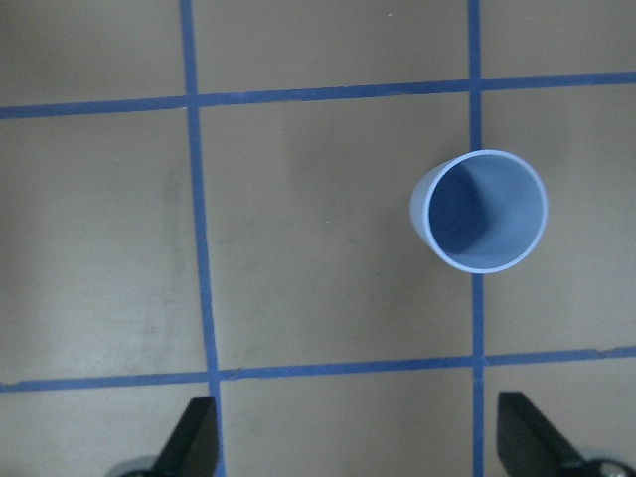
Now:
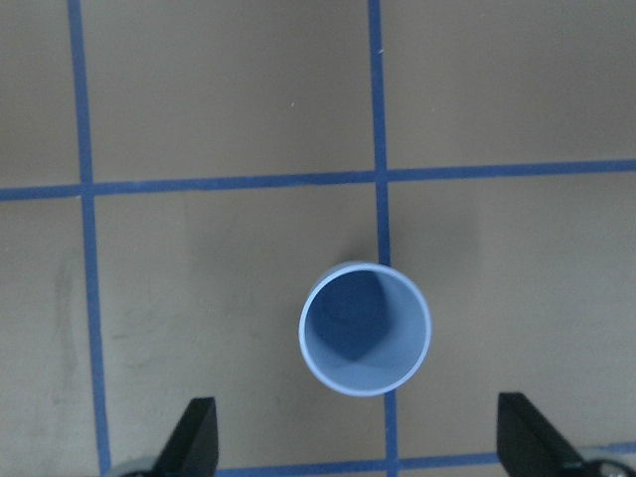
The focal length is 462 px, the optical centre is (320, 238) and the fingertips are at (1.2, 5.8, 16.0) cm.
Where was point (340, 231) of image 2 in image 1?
[434, 138]
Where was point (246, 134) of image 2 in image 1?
[345, 46]
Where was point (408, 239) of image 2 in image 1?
[500, 146]
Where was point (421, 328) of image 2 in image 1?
[536, 211]
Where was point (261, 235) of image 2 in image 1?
[358, 143]
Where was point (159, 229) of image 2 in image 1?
[261, 138]
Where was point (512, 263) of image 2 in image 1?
[602, 169]
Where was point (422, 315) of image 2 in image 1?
[538, 198]
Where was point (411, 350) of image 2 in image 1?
[522, 234]
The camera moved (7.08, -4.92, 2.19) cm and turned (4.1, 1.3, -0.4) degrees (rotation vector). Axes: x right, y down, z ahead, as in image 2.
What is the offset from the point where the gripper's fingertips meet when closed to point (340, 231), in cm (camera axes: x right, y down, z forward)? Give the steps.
In image 1: (434, 138)
Lens distortion: small
With the camera's turn undone = (434, 138) rotated by (-4.1, -1.3, 0.4) degrees = (422, 173)
Shift in x = 422 − 340 = 82 px
Pixels from centre = 422 − 320 = 102 px
Depth = (focal length × move right − pixels from centre × move ahead) / shift = (462 × 7.08 − 102 × 2.19) / 82 = (3270.96 − 223.38) / 82 = 3047.58 / 82 = 37.2 cm
Right of the camera = (x − centre x) × depth / focal length = (340 − 320) × 37.2 / 462 = 1.6 cm
Down from the camera = (y − centre y) × depth / focal length = (231 − 238) × 37.2 / 462 = -0.6 cm
Offset = (right, down, depth) − fingertips = (1.6, -0.6, 37.2) − (1.2, 5.8, 16.0) = (0.4, -6.4, 21.2) cm
Would the fingertips close on that exact spot? no
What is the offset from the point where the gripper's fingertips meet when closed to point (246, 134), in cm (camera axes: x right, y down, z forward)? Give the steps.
In image 1: (345, 46)
Lens distortion: small
With the camera's turn undone = (345, 46) rotated by (-4.1, -1.3, 0.4) degrees = (335, 84)
Shift in x = 335 − 246 = 89 px
Pixels from centre = 335 − 320 = 15 px
Depth = (focal length × move right − pixels from centre × move ahead) / shift = (462 × 7.08 − 15 × 2.19) / 89 = (3270.96 − 32.85) / 89 = 3238.11 / 89 = 36.4 cm
Right of the camera = (x − centre x) × depth / focal length = (246 − 320) × 36.4 / 462 = -5.8 cm
Down from the camera = (y − centre y) × depth / focal length = (134 − 238) × 36.4 / 462 = -8.2 cm
Offset = (right, down, depth) − fingertips = (-5.8, -8.2, 36.4) − (1.2, 5.8, 16.0) = (-7.0, -14.0, 20.4) cm
Would the fingertips close on that exact spot? no
